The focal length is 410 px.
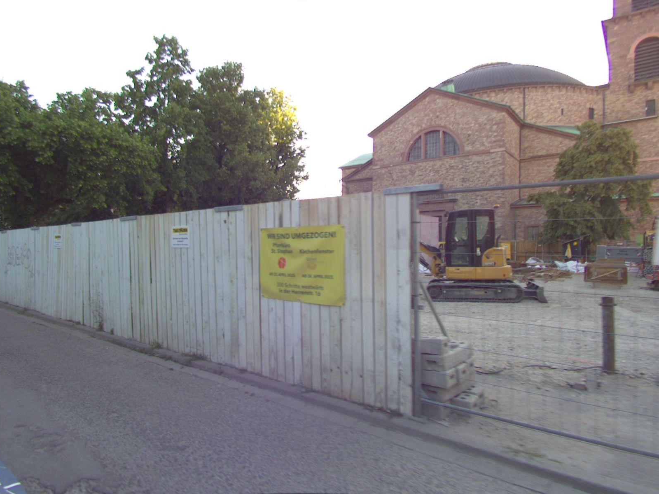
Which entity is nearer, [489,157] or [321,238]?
[321,238]

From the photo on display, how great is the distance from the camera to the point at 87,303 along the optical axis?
7645 millimetres

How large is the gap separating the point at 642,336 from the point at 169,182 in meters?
24.4

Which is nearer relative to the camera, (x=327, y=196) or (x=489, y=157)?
(x=327, y=196)

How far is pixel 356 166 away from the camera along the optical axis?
7445 cm

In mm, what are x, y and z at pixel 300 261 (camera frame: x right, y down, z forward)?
(-319, 153, 4374)

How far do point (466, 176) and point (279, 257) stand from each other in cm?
4545

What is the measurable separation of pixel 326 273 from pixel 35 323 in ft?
26.0

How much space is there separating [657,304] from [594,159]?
2523cm

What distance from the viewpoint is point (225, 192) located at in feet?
92.6

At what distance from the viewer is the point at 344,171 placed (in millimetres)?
74282

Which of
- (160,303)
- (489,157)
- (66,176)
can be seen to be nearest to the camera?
(160,303)

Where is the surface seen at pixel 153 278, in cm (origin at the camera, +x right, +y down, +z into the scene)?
(-268, 46, 613)

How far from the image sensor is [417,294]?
141 inches

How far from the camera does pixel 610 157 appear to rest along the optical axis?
105 ft

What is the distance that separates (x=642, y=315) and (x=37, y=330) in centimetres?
1276

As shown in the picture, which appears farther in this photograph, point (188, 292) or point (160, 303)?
point (160, 303)

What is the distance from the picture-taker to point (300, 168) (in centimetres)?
3052

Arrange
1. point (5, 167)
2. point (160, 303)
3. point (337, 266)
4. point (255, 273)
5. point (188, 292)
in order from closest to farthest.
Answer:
point (337, 266)
point (255, 273)
point (188, 292)
point (160, 303)
point (5, 167)

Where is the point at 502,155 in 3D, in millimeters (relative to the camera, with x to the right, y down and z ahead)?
(18097, -9318, 44401)

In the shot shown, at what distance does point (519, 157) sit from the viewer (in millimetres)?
49571

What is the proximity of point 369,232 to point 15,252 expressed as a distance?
11005mm

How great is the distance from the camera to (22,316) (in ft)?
31.3
